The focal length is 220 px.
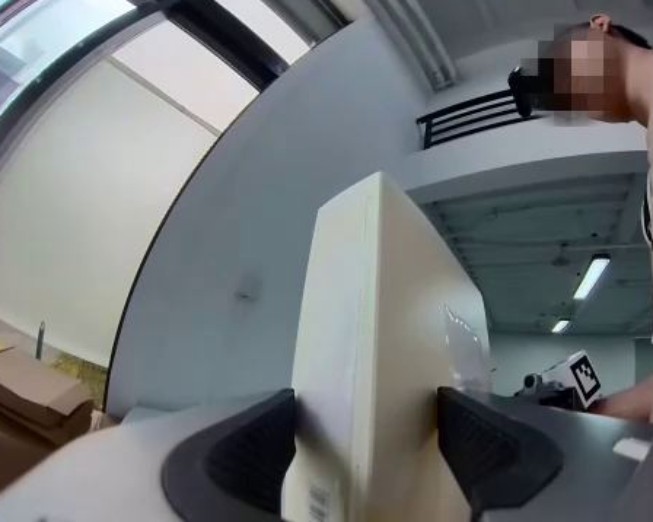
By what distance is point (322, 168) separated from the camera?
1.199 m

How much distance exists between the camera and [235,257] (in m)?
0.847

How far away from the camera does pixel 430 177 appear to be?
1.589 meters

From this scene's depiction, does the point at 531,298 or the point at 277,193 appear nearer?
the point at 277,193

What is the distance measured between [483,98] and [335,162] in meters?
2.111

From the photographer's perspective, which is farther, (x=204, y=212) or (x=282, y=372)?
(x=282, y=372)

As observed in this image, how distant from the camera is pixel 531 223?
1.590 metres

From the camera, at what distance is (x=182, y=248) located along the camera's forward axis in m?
0.717

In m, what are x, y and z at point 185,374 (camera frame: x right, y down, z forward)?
(-0.494, 0.362, 0.659)

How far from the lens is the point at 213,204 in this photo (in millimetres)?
806

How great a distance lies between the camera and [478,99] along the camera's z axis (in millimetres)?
1828

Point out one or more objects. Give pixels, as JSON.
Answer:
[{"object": "barcode sticker", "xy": [315, 508]}]

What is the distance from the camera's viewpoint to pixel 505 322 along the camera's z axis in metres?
4.142

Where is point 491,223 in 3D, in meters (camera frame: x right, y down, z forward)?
(1.663, -0.431, 1.854)

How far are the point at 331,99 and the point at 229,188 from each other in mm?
966

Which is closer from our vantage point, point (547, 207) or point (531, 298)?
point (547, 207)

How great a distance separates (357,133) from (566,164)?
4.736 ft

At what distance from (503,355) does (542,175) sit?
4959mm
